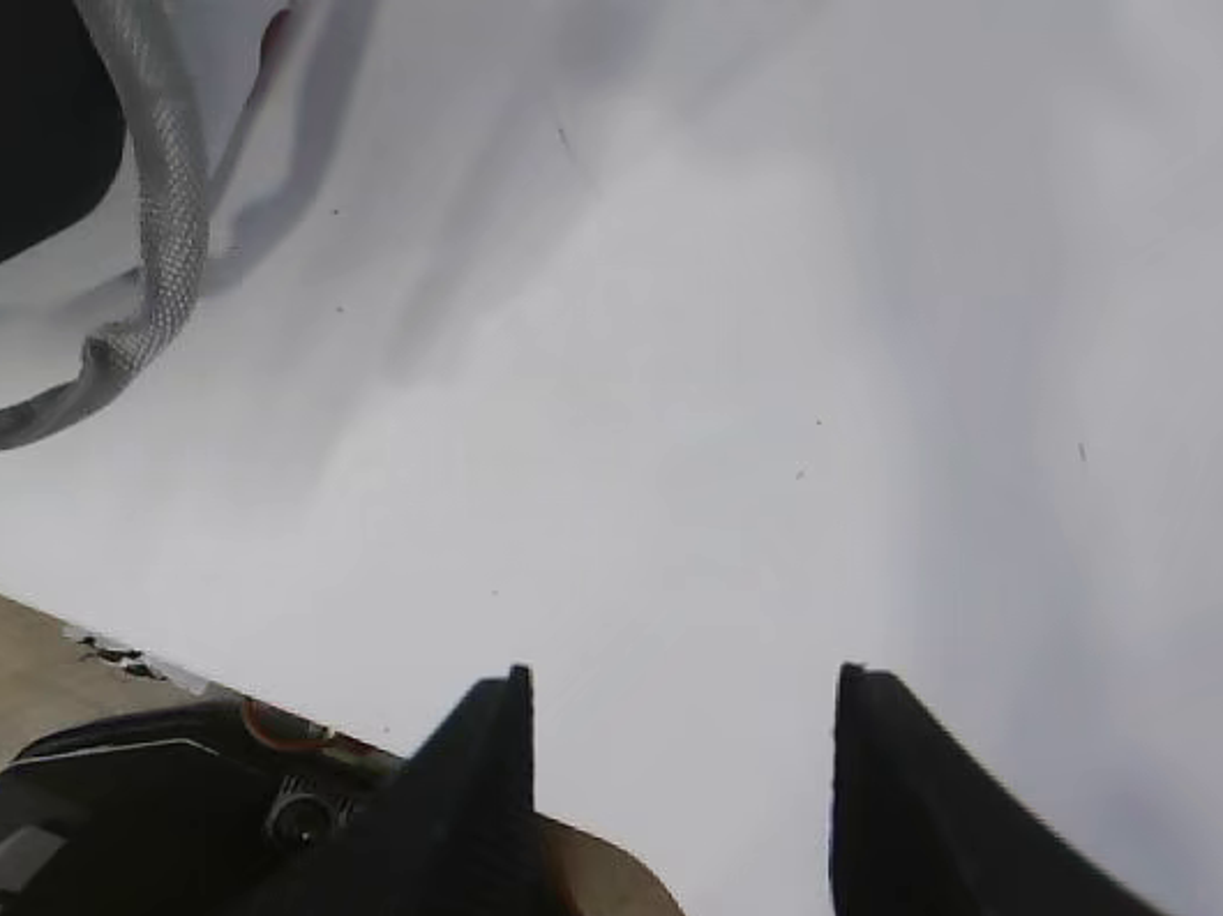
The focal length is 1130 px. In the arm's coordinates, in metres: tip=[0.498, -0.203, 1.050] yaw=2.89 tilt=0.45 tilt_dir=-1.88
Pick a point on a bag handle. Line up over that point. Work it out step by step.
Bag handle: at (174, 250)
Going straight down, the gripper lands at: (643, 610)
Error right in the picture ≈ -0.119 m
Error up in the picture ≈ 0.097 m
Picture right, in the arm's axes = (cos(yaw), sin(yaw)) = (cos(2.89), sin(2.89)) = (-0.969, 0.249)
Picture up, in the arm's axes = (-sin(yaw), cos(yaw)) = (-0.249, -0.969)
Move = error right * picture right + error up * picture up = -0.119 * (-0.969, 0.249) + 0.097 * (-0.249, -0.969) = (0.091, -0.124) m
Goal = tip + move = (0.498, -0.203) + (0.091, -0.124) = (0.589, -0.327) m
Distance to move = sqrt(0.091^2 + (-0.124)^2) = 0.154 m
Lined up already (within 0.02 m)? 0.154 >= 0.02, so no
